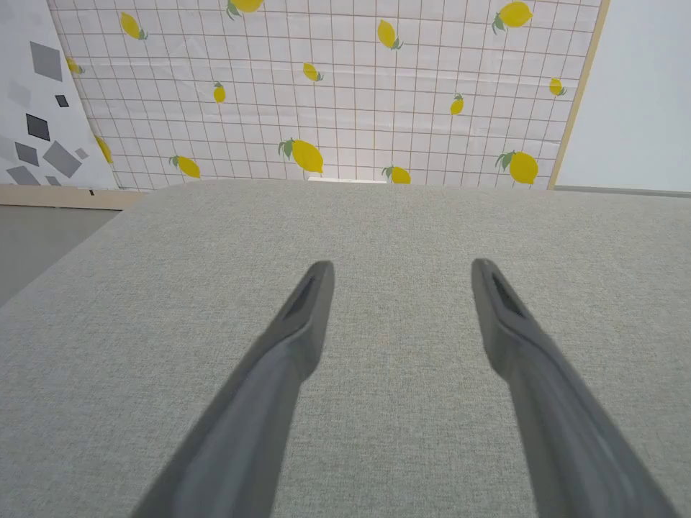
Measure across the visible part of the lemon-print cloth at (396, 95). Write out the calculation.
True size ≈ 115.4 cm
Edge pixels: (80, 95), (576, 95)
Size in pixels = 576 − 80 = 496 px
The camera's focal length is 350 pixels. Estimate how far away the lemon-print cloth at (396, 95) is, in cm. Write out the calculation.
Depth = focal length × true size / size in pixels = 350 × 115.4 / 496 = 81.4 cm
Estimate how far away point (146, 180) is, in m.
0.94
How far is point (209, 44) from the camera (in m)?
0.75
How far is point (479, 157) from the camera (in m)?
0.88
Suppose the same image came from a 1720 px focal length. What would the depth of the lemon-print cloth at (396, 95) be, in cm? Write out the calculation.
Depth = focal length × true size / size in pixels = 1720 × 115.4 / 496 = 400.2 cm
